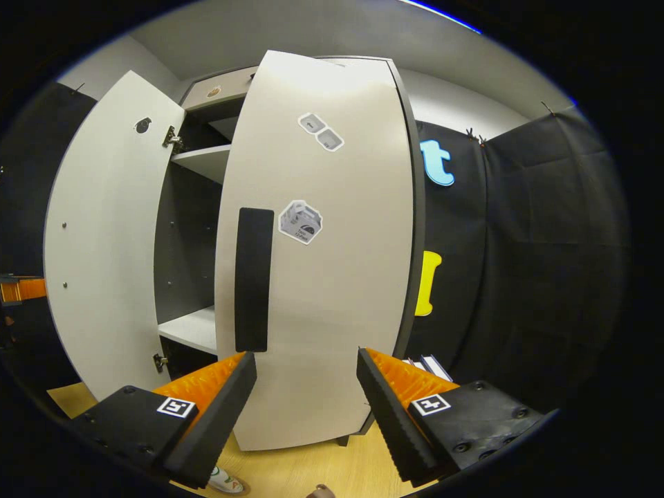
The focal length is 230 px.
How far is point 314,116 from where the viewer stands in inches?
10.90

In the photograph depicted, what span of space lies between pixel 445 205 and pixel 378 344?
0.92 m

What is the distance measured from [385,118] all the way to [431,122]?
1.12m

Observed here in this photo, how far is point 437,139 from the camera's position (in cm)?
99.0

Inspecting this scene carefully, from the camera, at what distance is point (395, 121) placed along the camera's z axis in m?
0.29

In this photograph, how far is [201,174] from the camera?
1.645ft

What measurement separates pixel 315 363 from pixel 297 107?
1.433 ft

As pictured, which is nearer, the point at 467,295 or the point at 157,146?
the point at 157,146

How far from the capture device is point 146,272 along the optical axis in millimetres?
335

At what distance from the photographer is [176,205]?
1.388 feet

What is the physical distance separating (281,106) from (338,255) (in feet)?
0.90

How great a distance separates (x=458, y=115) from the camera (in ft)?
3.46

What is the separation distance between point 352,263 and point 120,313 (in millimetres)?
435

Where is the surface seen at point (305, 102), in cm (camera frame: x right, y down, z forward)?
(-3.2, -26.2, 27.5)

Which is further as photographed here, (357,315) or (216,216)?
(216,216)

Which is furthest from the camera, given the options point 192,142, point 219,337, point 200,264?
point 200,264

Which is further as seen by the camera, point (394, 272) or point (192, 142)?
point (192, 142)

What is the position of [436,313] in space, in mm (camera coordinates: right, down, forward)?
(512, 342, 942)

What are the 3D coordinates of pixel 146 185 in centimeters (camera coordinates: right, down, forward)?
(-36.4, -15.3, 31.3)

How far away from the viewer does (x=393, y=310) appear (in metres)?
0.29

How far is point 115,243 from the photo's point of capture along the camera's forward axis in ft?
0.83

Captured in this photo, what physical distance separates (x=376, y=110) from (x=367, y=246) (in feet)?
0.82

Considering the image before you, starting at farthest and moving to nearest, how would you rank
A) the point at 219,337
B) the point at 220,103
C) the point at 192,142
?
the point at 192,142
the point at 220,103
the point at 219,337
